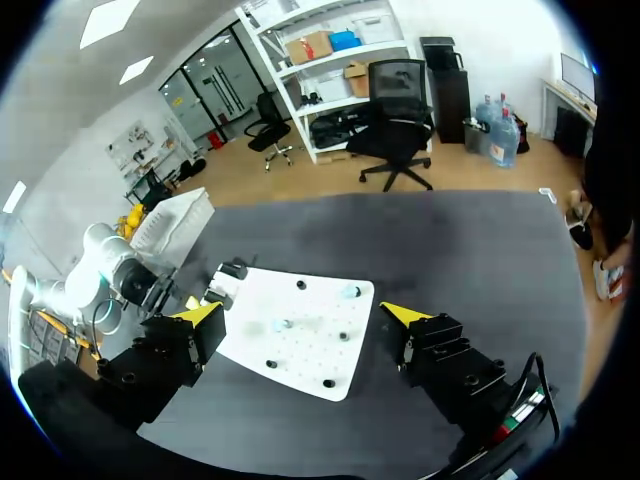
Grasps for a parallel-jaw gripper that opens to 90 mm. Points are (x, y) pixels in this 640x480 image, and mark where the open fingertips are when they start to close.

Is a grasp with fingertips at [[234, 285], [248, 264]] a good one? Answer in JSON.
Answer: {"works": true}

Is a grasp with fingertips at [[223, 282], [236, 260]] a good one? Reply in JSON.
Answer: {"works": true}

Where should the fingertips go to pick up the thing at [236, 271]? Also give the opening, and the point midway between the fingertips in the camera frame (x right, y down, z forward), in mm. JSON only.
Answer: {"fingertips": [[230, 283], [242, 262]], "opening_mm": 45, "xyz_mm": [-129, 72, 361]}

